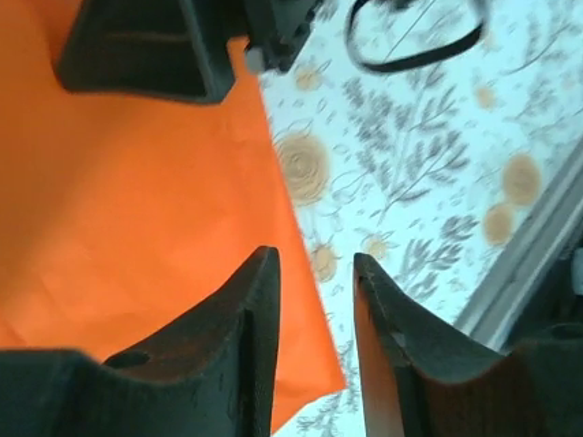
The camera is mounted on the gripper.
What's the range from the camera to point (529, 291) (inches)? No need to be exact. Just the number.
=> 15
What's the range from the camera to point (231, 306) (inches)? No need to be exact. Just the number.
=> 4
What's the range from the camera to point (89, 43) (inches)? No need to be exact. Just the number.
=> 8
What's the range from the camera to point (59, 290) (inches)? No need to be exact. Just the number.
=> 10
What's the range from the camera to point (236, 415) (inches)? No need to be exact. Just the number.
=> 3
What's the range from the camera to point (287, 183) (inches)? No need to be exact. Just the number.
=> 12
